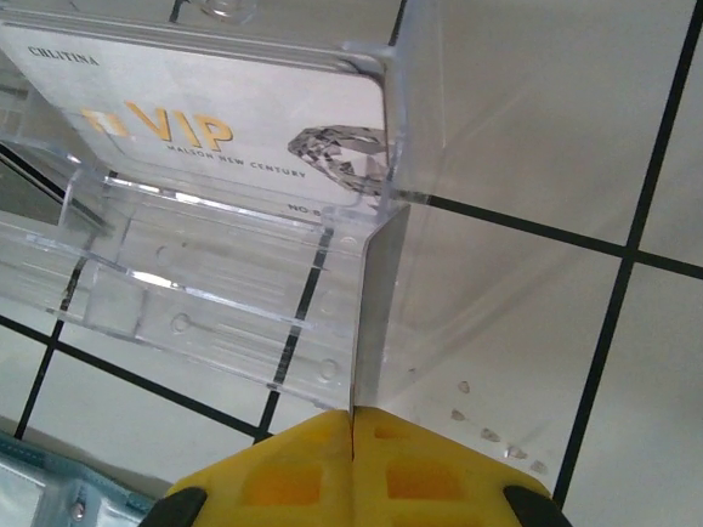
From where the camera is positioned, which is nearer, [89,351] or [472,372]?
[472,372]

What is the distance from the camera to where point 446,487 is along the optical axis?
7.0 cm

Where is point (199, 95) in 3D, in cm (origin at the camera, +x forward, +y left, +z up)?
(9.7, 3.1, 3.5)

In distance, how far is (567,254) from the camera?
161 millimetres

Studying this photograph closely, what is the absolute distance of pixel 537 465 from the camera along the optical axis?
154mm

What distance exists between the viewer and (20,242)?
20.6cm

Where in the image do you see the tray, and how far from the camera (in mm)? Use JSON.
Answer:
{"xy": [194, 316], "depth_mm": 184}

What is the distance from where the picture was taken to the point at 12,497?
0.178 meters

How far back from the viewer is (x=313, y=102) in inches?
3.50

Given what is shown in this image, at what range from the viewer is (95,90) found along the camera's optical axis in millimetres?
107

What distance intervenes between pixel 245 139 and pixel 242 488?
7.2 cm

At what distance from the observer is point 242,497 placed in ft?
0.207

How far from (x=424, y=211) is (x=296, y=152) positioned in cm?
7.8

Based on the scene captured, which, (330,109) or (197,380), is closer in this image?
(330,109)

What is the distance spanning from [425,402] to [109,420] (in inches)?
4.87

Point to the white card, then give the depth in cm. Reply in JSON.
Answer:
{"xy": [194, 109], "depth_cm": 10.2}

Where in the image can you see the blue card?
(364, 316)

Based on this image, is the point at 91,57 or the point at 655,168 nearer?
the point at 91,57

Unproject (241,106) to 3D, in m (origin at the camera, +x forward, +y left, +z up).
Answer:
(0.097, 0.022, 0.032)

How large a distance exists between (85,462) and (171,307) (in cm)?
7.0
